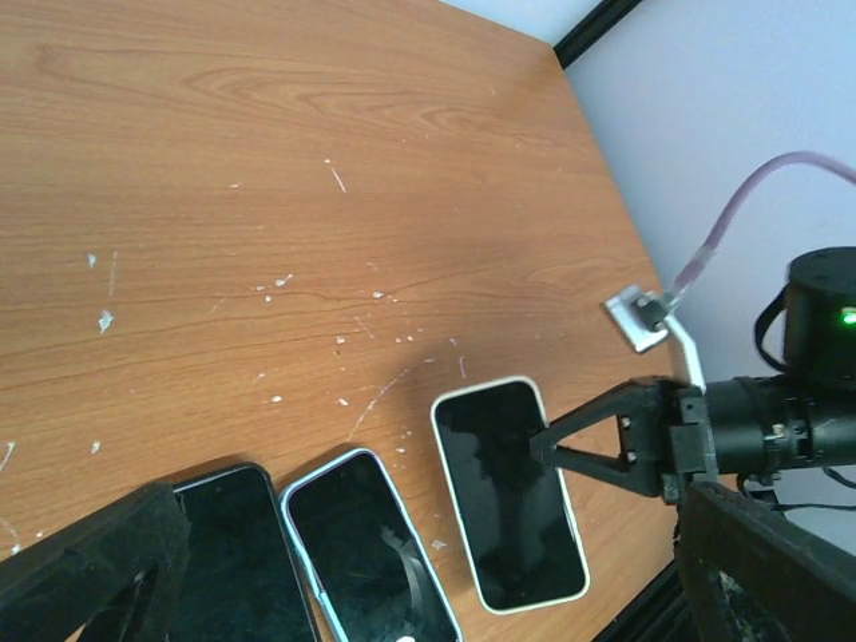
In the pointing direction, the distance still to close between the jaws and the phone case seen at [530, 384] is 241 mm.
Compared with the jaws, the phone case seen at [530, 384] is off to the right.
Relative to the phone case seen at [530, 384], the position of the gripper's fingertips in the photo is lower.
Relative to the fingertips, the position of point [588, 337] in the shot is higher.
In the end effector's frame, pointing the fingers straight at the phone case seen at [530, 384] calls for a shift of 70 mm to the right and 120 mm down.
